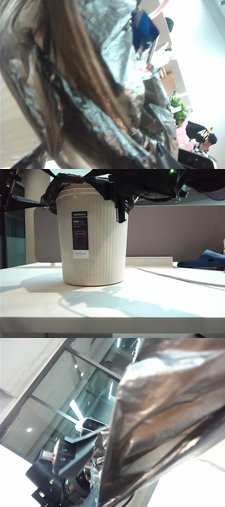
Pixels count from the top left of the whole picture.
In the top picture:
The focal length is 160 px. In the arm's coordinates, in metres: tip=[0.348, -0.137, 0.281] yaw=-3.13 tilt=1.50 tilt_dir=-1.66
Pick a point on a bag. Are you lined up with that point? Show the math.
Bag: pixel (88, 88)
Where the gripper would land if lowered vertically: (99, 149)
Offset right in the picture ≈ -0.027 m
Offset up in the picture ≈ 0.024 m
Picture right, in the arm's axes = (cos(yaw), sin(yaw)) = (cos(-3.13), sin(-3.13)) = (-1.000, -0.012)
Picture up, in the arm's axes = (-sin(yaw), cos(yaw)) = (0.012, -1.000)
Move = offset right × picture right + offset up × picture up = -0.027 × (-1.000, -0.012) + 0.024 × (0.012, -1.000) = (0.027, -0.024) m
New position = tip + move = (0.348, -0.137) + (0.027, -0.024) = (0.375, -0.161) m
Distance to move = √(0.027² + (-0.024)²) = 0.036 m
Lined up (within 0.02 m)? 0.036 ≥ 0.02, so no
